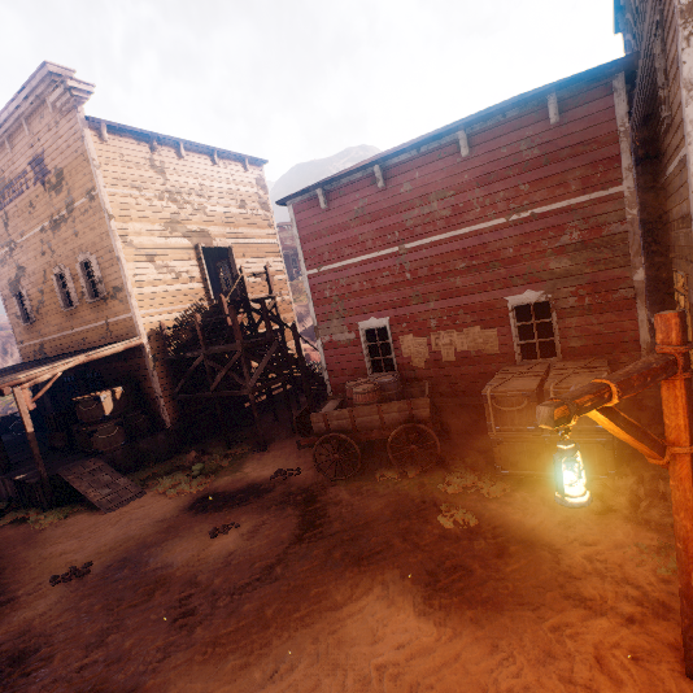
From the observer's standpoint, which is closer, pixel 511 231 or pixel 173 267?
pixel 511 231

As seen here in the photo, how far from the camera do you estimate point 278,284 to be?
19.8 metres

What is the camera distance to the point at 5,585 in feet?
25.8

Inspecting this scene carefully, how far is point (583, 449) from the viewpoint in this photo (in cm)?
725

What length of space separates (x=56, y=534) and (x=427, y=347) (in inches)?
398

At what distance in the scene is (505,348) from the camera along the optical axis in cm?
968

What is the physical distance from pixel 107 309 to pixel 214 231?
511 cm

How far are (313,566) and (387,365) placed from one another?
6.36 m

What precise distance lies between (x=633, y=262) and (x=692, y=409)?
5871 mm

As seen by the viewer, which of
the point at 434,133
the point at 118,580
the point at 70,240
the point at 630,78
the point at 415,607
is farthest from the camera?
the point at 70,240

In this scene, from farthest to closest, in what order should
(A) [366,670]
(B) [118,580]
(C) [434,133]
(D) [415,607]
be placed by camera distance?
(C) [434,133]
(B) [118,580]
(D) [415,607]
(A) [366,670]

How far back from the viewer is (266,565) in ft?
22.3

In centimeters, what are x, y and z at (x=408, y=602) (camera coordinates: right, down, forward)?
(81, 336, 531)

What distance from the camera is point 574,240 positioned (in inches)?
337

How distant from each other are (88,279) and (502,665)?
1635 cm

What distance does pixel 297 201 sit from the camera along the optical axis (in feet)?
39.1

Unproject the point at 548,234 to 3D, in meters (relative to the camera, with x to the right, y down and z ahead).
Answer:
(4.23, -2.34, 8.78)

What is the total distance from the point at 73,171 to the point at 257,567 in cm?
1414

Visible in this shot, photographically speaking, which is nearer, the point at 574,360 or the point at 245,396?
the point at 574,360

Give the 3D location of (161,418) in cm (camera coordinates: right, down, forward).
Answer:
(-637, 250, 1427)

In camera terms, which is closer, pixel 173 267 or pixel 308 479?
pixel 308 479

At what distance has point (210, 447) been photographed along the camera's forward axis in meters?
14.4

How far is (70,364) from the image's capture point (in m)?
11.9
